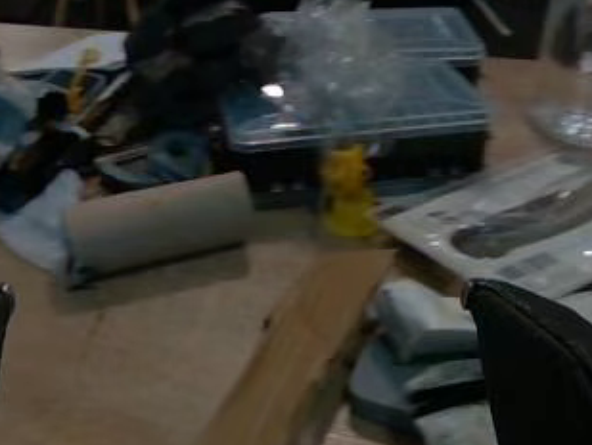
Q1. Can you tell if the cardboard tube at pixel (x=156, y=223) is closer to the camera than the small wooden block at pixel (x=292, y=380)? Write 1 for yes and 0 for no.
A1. 0

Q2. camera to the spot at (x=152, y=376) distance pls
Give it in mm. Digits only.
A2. 356

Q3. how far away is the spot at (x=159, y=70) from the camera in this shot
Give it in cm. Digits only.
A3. 48.1

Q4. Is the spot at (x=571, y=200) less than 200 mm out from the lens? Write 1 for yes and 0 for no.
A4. 0

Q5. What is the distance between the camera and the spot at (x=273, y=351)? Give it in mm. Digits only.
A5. 346

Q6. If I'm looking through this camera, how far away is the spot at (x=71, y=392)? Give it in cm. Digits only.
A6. 34.6

